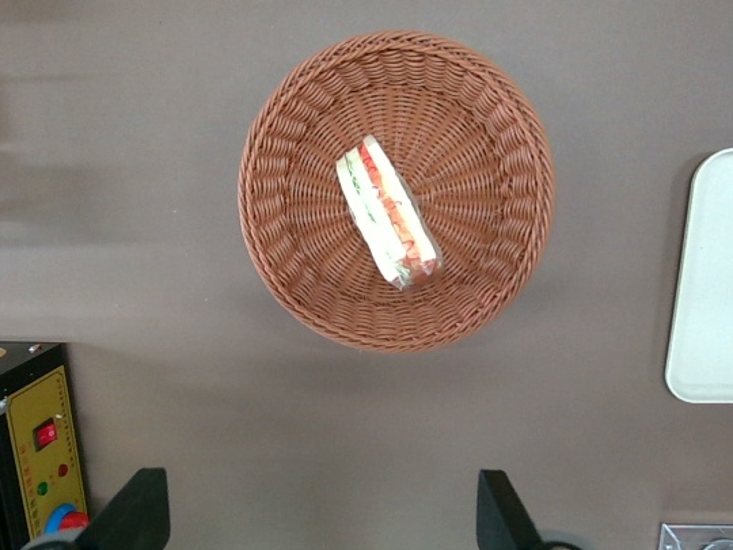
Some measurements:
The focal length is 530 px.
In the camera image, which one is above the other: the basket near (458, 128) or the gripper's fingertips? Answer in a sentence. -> The basket near (458, 128) appears above the gripper's fingertips in the camera image.
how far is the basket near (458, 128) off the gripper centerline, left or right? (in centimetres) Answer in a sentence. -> The off-center distance of the basket near (458, 128) from the gripper centerline is 10.3 centimetres to the right.
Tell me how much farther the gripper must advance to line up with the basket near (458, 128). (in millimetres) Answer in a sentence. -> In the gripper's forward direction, the gap from the tips to the basket near (458, 128) measures 377 millimetres.
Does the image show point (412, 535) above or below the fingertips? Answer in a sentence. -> Point (412, 535) appears below the fingertips in the image.
